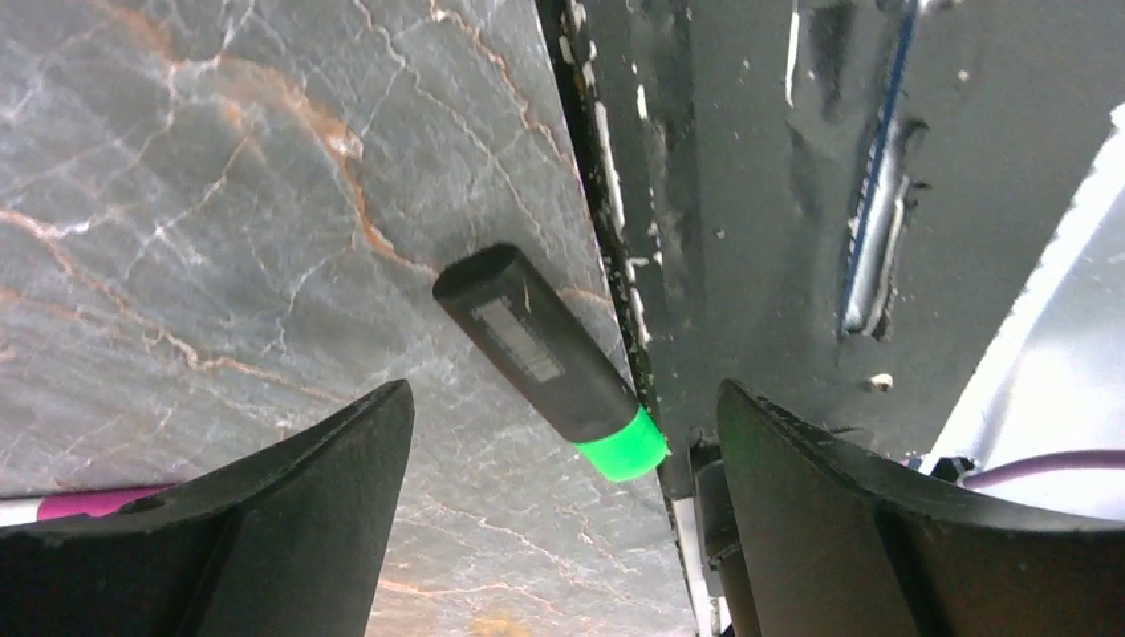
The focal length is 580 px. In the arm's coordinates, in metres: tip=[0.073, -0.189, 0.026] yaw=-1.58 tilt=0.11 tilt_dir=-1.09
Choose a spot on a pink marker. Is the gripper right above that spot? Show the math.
Pink marker: pixel (52, 503)
Spot straight below the gripper: (561, 371)
Error right in the image ~ -0.169 m
Error up in the image ~ -0.058 m
Image right, in the arm's axes = (cos(yaw), sin(yaw)) = (cos(-1.58), sin(-1.58)) = (-0.009, -1.000)
Image up, in the arm's axes = (-sin(yaw), cos(yaw)) = (1.000, -0.009)
Move = error right * image right + error up * image up = -0.169 * (-0.009, -1.000) + (-0.058) * (1.000, -0.009) = (-0.056, 0.170) m
New position = tip + move = (0.073, -0.189) + (-0.056, 0.170) = (0.017, -0.019) m
Length of the move = sqrt((-0.056)**2 + 0.170**2) = 0.179 m
Lined up (within 0.02 m)? 0.179 >= 0.02, so no
